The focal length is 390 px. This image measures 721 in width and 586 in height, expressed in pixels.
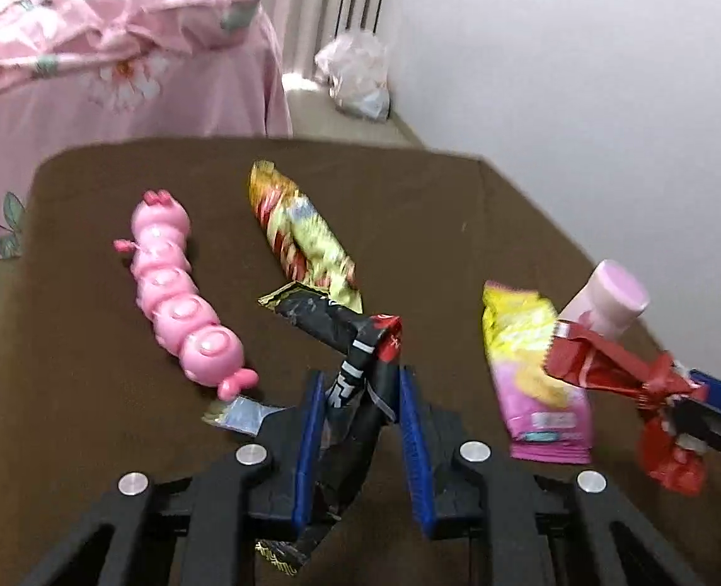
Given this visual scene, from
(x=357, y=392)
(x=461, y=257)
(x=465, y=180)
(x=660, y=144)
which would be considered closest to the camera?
(x=357, y=392)

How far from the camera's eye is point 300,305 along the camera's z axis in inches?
5.67

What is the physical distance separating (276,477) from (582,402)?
8.30 inches

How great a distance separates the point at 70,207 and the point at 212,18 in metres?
0.249

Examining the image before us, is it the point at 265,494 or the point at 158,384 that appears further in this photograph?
the point at 158,384

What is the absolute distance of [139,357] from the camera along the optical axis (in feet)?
0.578

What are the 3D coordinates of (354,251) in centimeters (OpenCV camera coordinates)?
(-0.4, -3.0, 28.5)

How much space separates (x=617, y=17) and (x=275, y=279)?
952 millimetres

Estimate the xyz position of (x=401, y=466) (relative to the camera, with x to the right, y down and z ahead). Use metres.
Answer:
(0.020, 0.084, 0.175)

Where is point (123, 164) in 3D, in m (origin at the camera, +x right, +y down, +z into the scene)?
(-0.219, -0.118, 0.296)

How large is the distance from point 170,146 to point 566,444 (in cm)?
41.7

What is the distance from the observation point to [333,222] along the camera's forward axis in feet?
1.001

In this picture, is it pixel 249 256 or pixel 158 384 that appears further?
pixel 249 256

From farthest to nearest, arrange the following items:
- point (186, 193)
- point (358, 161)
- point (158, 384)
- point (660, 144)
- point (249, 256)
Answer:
point (660, 144)
point (358, 161)
point (186, 193)
point (249, 256)
point (158, 384)

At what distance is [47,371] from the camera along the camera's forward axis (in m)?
0.151

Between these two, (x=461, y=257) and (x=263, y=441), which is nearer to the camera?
(x=263, y=441)

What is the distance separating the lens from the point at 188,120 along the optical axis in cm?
41.1

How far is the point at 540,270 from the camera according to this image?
1.129 ft

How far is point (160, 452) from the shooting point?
0.481 ft

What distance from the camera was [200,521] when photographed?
0.187ft

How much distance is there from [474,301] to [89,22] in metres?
0.518

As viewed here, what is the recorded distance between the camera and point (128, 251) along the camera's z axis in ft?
0.704

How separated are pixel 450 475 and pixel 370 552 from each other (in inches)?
4.00
